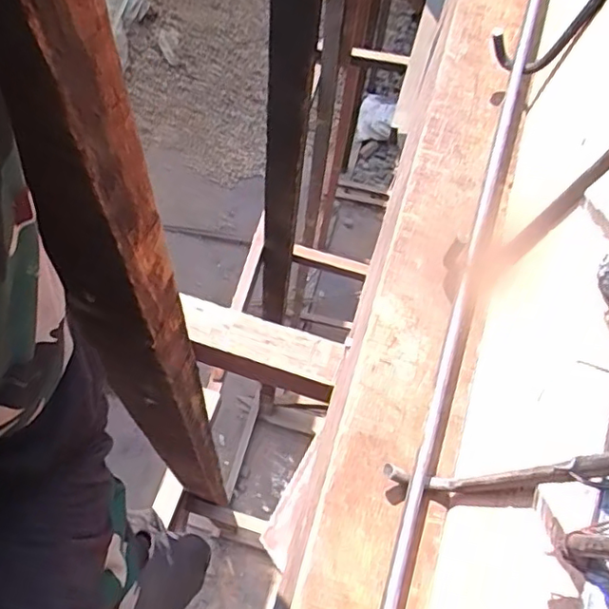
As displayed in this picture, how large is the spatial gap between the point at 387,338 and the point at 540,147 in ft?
0.84

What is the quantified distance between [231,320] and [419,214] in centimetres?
19.4

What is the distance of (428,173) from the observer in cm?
46.6

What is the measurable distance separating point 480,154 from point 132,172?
0.30 metres

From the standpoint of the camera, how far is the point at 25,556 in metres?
0.26

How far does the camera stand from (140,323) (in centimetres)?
37.2

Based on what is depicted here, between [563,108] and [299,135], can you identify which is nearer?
[563,108]

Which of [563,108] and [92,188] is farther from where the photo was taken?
[563,108]

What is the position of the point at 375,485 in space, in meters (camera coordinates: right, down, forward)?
(0.043, 0.112, 0.365)

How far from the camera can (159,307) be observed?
380mm

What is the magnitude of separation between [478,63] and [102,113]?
0.37 meters

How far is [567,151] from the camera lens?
0.53m

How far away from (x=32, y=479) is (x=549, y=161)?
1.595ft

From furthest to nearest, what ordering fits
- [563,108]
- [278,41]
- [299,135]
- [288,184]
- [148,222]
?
1. [288,184]
2. [299,135]
3. [278,41]
4. [563,108]
5. [148,222]

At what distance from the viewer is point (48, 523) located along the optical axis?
271mm

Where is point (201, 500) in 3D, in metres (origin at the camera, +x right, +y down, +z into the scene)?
(-0.239, 0.456, 1.337)

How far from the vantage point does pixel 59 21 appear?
185 millimetres

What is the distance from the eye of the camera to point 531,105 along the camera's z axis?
499 millimetres

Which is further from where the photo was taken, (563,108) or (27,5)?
(563,108)

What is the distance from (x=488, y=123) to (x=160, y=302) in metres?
0.30

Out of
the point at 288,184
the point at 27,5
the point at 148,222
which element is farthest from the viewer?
the point at 288,184

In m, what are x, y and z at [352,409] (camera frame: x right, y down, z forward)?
(0.031, 0.068, 0.385)

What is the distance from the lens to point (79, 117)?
212mm
